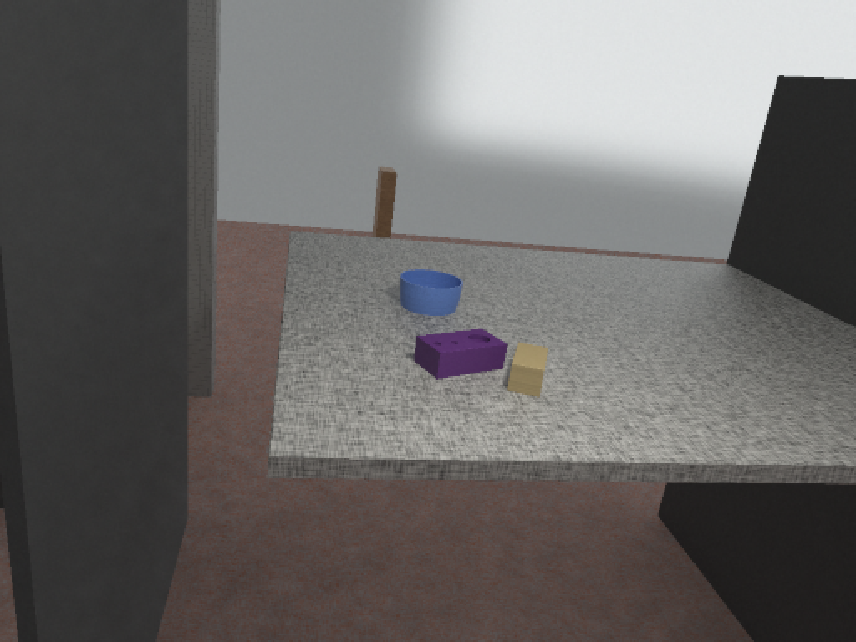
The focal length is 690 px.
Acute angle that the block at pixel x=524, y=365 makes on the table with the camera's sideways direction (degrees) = 77
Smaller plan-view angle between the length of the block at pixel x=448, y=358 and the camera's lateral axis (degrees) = 32
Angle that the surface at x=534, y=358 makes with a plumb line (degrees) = 89
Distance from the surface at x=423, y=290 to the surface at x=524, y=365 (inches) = 12
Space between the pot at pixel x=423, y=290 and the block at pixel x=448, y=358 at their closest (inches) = 6
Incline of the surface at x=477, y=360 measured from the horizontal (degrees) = 90
